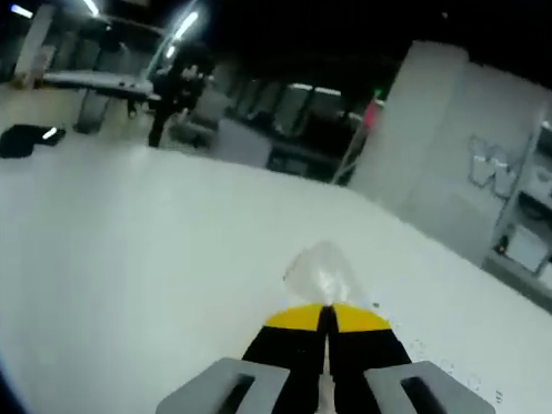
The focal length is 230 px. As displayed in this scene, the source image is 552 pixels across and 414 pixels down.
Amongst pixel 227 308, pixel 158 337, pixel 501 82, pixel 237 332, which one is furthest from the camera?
pixel 501 82

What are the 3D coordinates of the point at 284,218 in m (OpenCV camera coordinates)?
(0.016, 0.020, 0.431)

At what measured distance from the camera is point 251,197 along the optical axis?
467 mm

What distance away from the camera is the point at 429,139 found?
218.0cm

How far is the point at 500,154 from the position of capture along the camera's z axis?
1689 mm

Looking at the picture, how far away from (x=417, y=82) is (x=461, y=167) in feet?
3.872

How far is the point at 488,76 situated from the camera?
1.630 m

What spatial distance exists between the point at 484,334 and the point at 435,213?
37.83 inches

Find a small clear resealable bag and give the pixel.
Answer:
(321, 275)

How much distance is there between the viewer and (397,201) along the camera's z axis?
2474 mm

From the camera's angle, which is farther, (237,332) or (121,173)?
(121,173)

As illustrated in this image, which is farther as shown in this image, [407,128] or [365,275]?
[407,128]

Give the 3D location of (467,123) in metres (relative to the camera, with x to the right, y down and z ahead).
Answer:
(2.196, -0.980, 1.951)

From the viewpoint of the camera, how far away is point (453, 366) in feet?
0.530

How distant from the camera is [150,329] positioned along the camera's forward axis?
0.139 metres

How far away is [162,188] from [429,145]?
8.962 ft

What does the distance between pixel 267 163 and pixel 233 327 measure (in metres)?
2.001

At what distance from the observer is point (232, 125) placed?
250.3cm
